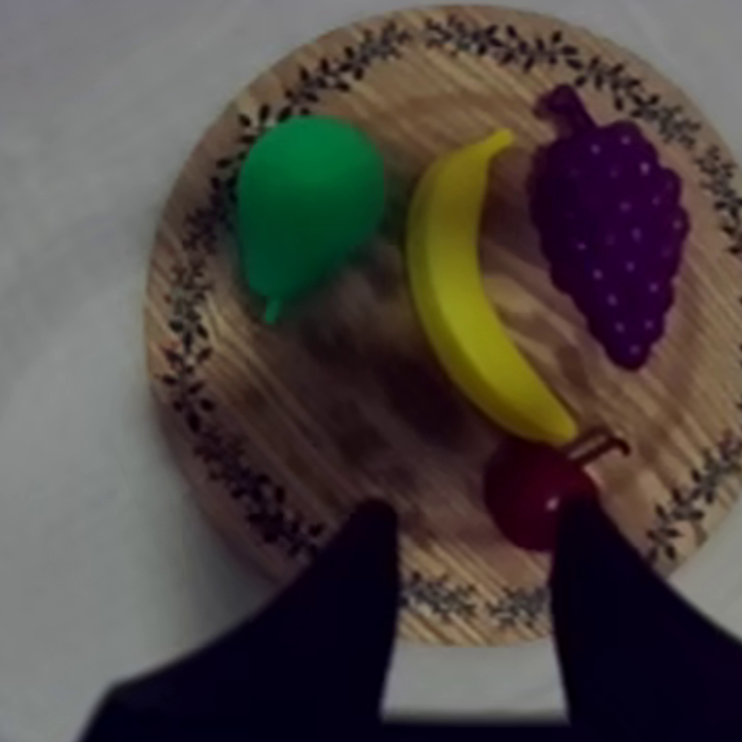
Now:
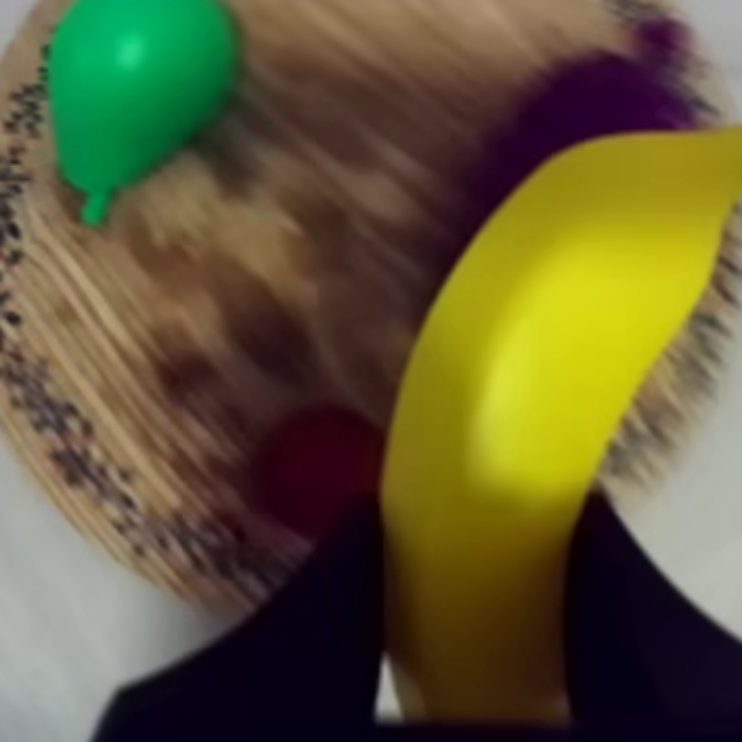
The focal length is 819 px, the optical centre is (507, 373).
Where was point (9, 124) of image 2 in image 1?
[188, 242]
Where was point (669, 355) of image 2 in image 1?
[733, 401]
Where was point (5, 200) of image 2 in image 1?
[191, 306]
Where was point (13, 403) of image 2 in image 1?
[212, 477]
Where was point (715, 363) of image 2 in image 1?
out of view
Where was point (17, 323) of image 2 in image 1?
[211, 409]
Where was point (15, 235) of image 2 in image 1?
[203, 335]
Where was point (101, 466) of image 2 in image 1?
[294, 523]
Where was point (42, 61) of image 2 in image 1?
[214, 190]
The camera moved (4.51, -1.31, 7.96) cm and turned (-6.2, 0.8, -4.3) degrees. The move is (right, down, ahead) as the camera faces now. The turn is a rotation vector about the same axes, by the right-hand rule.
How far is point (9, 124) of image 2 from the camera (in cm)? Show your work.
In image 1: (188, 242)
Lens distortion: too large to triangulate
Depth ≈ 25.2 cm
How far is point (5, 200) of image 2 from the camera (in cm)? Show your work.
In image 1: (191, 306)
Lens distortion: too large to triangulate
Depth ≈ 25.4 cm
